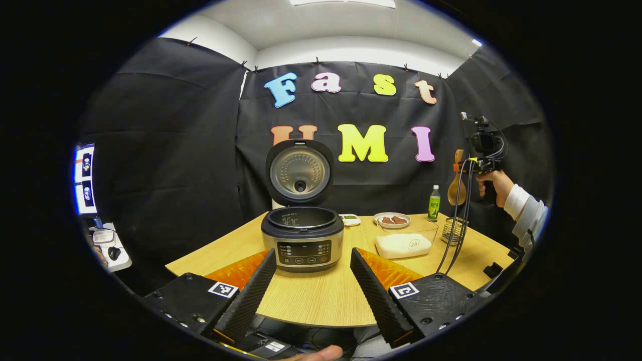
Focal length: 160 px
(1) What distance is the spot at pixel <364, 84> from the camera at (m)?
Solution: 0.915
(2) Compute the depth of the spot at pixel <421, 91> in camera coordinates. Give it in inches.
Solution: 32.6
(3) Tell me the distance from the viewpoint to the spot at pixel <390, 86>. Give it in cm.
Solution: 89.0
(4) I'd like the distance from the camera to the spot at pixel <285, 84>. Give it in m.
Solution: 0.969
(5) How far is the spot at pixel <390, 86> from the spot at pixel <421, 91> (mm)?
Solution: 254
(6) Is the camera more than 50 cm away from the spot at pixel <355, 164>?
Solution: yep
